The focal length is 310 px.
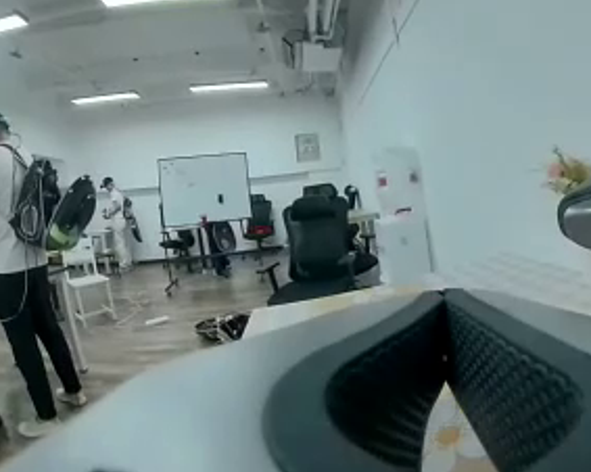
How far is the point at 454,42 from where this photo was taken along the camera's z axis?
1152mm

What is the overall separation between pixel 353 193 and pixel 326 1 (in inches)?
115.03

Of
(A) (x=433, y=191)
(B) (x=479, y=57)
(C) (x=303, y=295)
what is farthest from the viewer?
(C) (x=303, y=295)

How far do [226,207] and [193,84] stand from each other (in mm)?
2172

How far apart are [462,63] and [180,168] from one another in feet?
13.740

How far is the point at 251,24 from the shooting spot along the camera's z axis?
158.02 inches

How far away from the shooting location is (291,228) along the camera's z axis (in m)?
2.656

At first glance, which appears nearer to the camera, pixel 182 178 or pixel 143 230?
pixel 182 178

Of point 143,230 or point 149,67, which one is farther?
point 143,230

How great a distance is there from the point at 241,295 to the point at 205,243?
2226 millimetres

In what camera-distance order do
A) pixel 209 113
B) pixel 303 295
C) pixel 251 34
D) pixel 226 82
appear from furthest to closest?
pixel 209 113 > pixel 226 82 > pixel 251 34 > pixel 303 295

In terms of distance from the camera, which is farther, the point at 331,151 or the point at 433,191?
the point at 331,151

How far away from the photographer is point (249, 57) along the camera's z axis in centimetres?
500.5

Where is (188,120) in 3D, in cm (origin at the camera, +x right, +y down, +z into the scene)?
(-204.2, -198.3, 586.5)

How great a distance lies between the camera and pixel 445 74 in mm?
1309

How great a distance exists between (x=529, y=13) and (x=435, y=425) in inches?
44.84

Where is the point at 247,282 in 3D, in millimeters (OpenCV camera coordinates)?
(-670, 653, 4800)

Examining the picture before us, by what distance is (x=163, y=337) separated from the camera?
3.216m

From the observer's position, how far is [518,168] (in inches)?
35.63

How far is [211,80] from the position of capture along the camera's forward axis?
5.429m

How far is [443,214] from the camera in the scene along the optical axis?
1.689 m

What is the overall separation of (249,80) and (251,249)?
297.4 cm

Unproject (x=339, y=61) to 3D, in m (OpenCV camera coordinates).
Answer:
(0.488, -2.479, 4.149)
